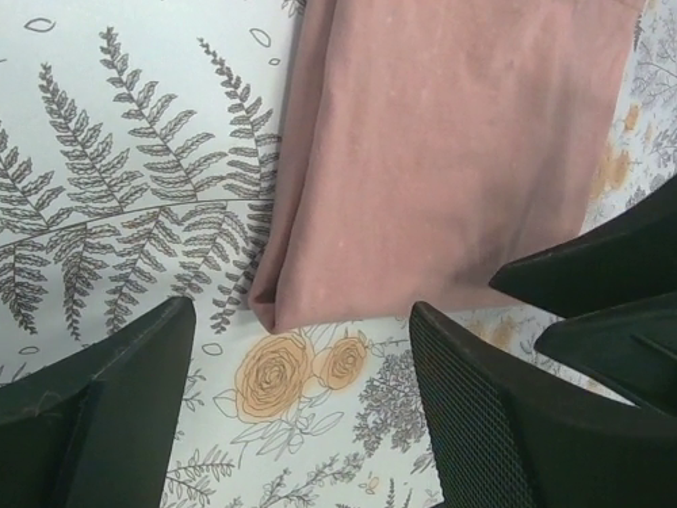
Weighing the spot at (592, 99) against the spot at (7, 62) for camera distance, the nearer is the spot at (7, 62).
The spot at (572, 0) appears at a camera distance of 254 millimetres.
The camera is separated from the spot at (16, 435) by 59 millimetres.
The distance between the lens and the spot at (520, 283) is 247 millimetres.
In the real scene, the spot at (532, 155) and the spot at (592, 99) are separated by 72 millimetres, point to point.
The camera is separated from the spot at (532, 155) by 279 millimetres.
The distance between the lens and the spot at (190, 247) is 173 millimetres.
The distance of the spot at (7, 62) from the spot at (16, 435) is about 102 millimetres.
